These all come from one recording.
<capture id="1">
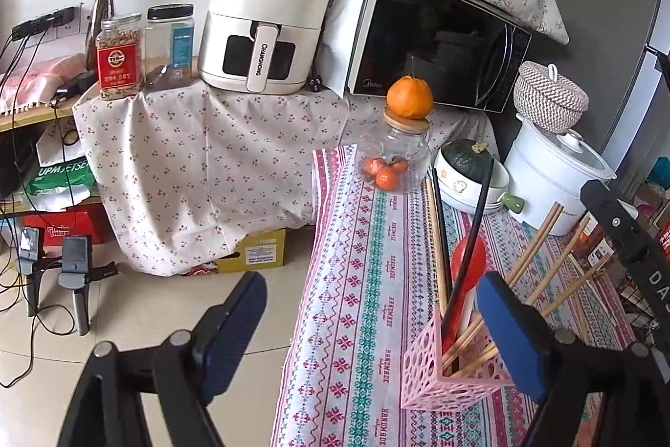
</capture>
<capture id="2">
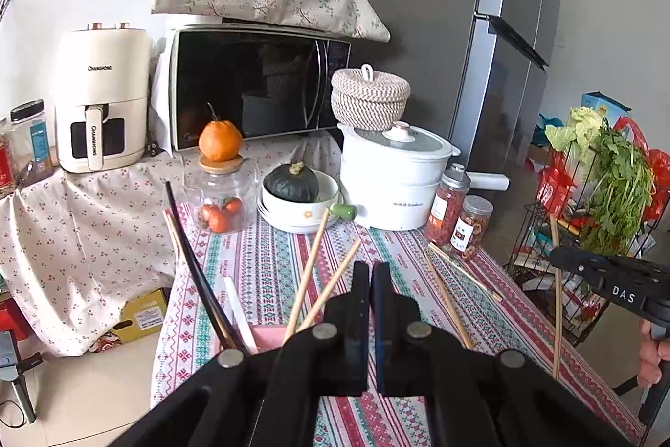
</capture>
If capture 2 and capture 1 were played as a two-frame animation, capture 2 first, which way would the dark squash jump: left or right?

right

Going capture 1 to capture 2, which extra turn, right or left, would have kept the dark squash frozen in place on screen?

left

